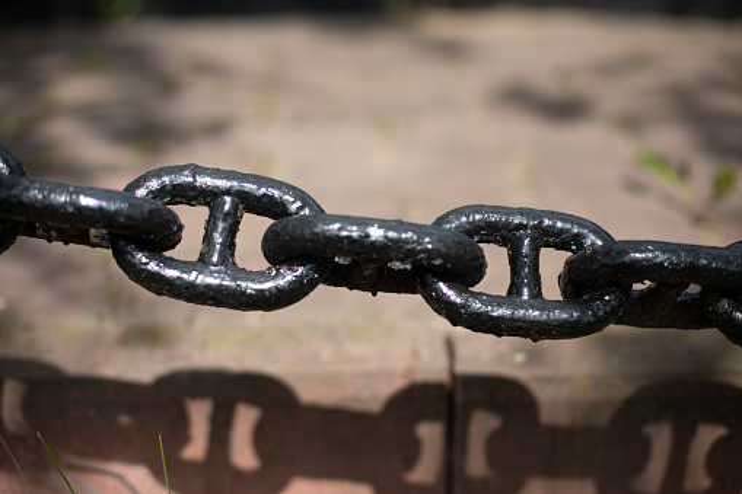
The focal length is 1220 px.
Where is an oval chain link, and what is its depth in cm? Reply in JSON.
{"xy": [373, 249], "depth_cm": 59.6}
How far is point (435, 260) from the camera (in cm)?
60.5
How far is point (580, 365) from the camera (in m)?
0.81
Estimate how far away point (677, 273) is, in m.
0.61
